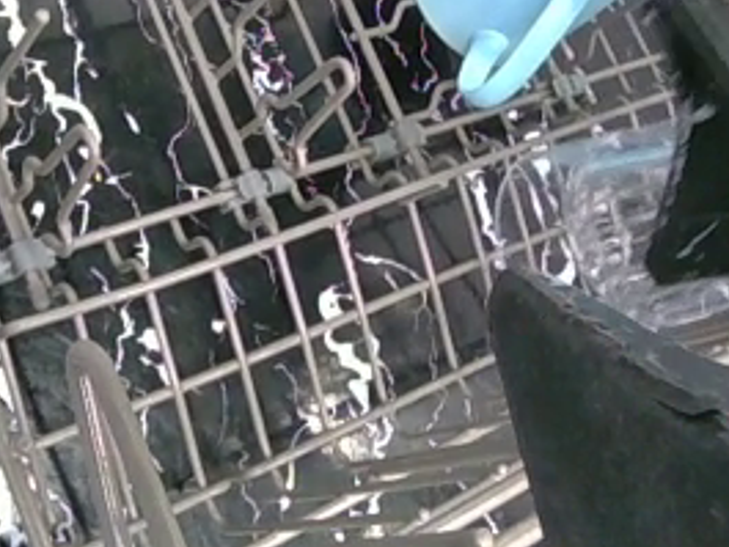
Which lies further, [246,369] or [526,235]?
[526,235]

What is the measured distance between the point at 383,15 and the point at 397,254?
12.4 cm

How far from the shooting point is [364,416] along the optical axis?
1.569 feet

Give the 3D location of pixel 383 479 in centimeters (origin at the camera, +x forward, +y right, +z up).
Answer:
(47.5, 0.6, -8.7)

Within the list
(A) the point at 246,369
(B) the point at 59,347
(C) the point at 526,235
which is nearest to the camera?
(B) the point at 59,347

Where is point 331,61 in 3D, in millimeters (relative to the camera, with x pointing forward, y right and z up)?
(490, -15, 97)

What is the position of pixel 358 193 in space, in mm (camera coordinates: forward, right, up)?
(506, -4, 38)

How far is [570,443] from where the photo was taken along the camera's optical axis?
0.128 m

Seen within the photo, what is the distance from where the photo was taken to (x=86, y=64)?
0.452 metres

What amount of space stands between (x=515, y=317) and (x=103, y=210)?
12.70 inches

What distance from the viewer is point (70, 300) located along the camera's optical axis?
421 millimetres

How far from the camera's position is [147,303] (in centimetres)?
44.3

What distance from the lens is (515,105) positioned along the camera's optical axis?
561mm

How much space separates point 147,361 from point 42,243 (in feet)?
0.280

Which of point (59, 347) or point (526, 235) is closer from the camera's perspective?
point (59, 347)

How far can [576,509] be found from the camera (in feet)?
0.417

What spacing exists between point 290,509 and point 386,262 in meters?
0.122

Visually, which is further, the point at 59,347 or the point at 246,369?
the point at 246,369

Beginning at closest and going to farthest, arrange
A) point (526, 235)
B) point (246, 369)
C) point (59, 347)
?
point (59, 347) → point (246, 369) → point (526, 235)

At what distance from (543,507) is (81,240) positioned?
28.9 cm

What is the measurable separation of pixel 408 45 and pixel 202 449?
23.0 centimetres

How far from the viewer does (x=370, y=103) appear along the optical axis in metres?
0.523

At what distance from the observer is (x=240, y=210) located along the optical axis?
0.472m
